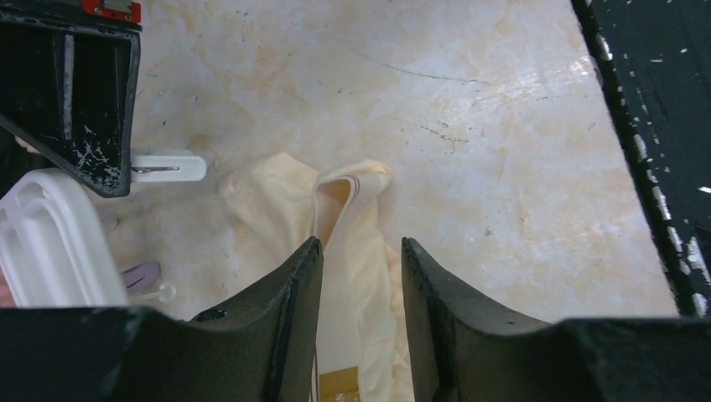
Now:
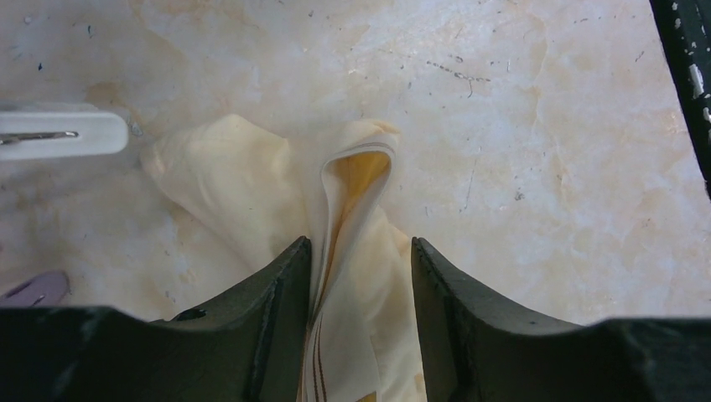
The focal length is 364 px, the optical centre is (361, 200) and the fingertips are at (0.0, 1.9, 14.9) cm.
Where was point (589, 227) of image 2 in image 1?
[547, 262]
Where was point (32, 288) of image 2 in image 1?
[138, 271]
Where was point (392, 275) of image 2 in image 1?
[380, 279]
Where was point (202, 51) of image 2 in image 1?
[265, 115]
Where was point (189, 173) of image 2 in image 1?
[249, 196]
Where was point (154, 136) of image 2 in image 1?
[227, 172]
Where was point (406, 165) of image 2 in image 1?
[401, 202]
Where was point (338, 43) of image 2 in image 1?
[357, 112]
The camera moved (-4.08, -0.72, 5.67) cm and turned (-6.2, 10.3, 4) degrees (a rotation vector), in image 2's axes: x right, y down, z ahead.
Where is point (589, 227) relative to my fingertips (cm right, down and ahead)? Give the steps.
Same point in image 1: (547, 262)
Lens distortion: small
Corrected for the turn = (547, 262) rotated by (6.2, -10.3, -4) degrees = (471, 209)
Disparity in x = 471 - 589 = -118 px
Pixels from centre = 471 - 361 = 110 px
Depth = (focal length * move right - pixels from centre * move ahead) / disparity = (364 * (-4.08) - 110 * 5.67) / (-118) = (-1485.12 - 623.7) / (-118) = -2108.82 / (-118) = 17.9 cm
Right of the camera ≈ 11.4 cm
Down from the camera ≈ 1.3 cm
Offset = (right, down, depth) - fingertips = (11.4, 1.3, 17.9) - (0.0, 1.9, 14.9) = (11.4, -0.6, 3.0) cm
Is that point where the fingertips would close? no
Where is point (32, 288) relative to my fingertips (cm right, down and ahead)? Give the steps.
Same point in image 1: (138, 271)
Lens distortion: small
Corrected for the turn = (138, 271) rotated by (6.2, -10.3, -4) degrees = (47, 257)
Disparity in y = 257 - 288 = -31 px
Pixels from centre = 257 - 200 = 57 px
Depth = (focal length * move down - pixels from centre * move ahead) / disparity = (364 * (-0.72) - 57 * 5.67) / (-31) = (-262.08 - 323.19) / (-31) = -585.27 / (-31) = 18.9 cm
Right of the camera ≈ -17.4 cm
Down from the camera ≈ 4.6 cm
Offset = (right, down, depth) - fingertips = (-17.4, 4.6, 18.9) - (0.0, 1.9, 14.9) = (-17.4, 2.7, 4.0) cm
Is that point where the fingertips would close? no
